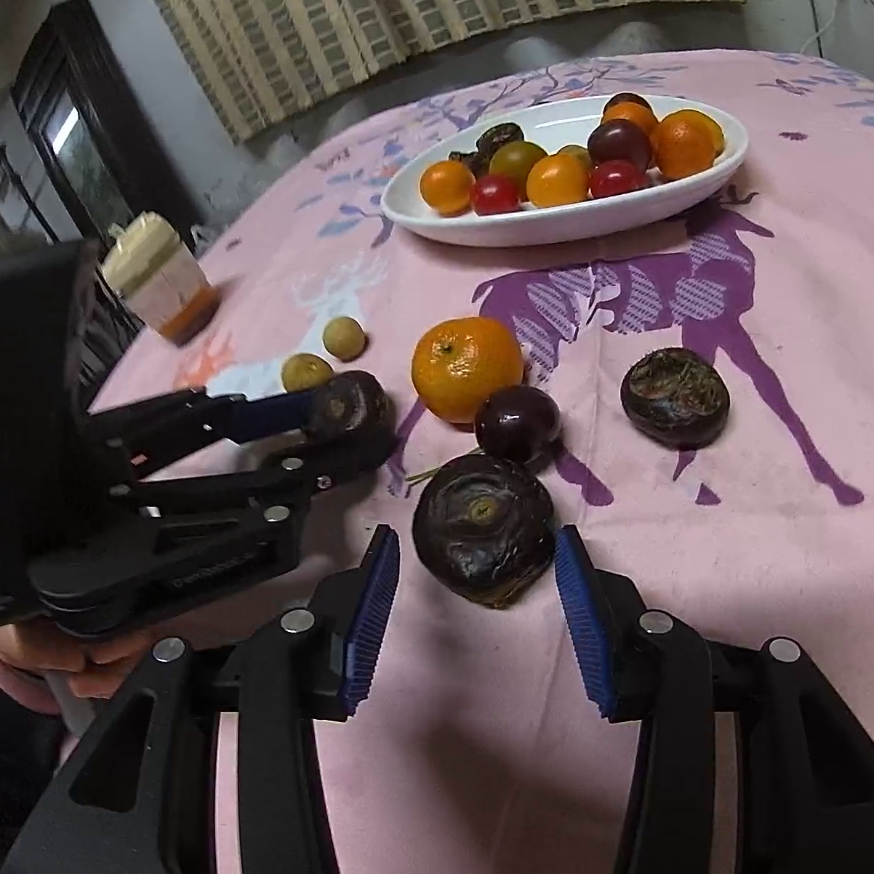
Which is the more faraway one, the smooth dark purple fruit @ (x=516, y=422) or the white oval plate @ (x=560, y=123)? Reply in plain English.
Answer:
Between the white oval plate @ (x=560, y=123) and the smooth dark purple fruit @ (x=516, y=422), the one that lies farther from the camera is the white oval plate.
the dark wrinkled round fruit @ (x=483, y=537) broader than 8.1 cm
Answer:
no
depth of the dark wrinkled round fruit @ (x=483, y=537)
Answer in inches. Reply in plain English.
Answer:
The dark wrinkled round fruit @ (x=483, y=537) appears at a camera distance of 4.7 in.
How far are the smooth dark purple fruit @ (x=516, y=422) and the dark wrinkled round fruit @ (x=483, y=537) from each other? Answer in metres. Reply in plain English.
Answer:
A string stretched from the smooth dark purple fruit @ (x=516, y=422) to the dark wrinkled round fruit @ (x=483, y=537) would measure 0.038 m.
